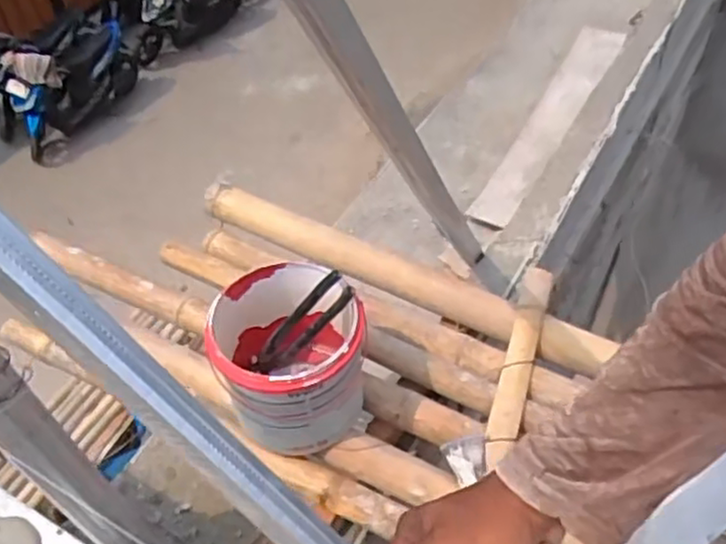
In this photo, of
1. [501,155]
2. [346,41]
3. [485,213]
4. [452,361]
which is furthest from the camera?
[501,155]

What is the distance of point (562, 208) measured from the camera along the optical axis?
134.1 centimetres

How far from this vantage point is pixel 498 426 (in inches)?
36.50

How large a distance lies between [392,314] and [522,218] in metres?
0.410

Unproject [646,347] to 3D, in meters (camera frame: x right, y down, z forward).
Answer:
(0.170, 0.045, 0.409)

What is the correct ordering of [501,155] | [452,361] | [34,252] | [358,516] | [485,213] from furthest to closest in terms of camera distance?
[501,155]
[485,213]
[452,361]
[358,516]
[34,252]

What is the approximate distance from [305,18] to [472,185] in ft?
5.560

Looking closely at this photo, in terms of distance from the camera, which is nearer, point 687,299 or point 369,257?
point 687,299

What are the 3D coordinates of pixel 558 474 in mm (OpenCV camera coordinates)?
(119, 123, 419)

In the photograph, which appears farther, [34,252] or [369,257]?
[369,257]

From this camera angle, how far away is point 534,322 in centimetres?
101.1

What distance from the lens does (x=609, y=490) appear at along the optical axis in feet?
1.356

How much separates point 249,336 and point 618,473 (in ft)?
2.113

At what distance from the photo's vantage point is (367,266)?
112.0 centimetres

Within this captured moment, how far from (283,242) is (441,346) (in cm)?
33.2

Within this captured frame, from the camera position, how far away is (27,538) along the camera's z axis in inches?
22.16

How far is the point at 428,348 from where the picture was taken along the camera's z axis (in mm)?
1042

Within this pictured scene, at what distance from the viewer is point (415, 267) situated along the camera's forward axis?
107.8 cm

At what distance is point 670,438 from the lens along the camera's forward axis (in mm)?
398

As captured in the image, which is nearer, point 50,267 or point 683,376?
point 50,267

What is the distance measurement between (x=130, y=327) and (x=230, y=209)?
0.258 m

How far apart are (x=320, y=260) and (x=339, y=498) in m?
0.409

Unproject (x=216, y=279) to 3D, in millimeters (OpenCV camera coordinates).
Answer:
(-233, 12, 1130)
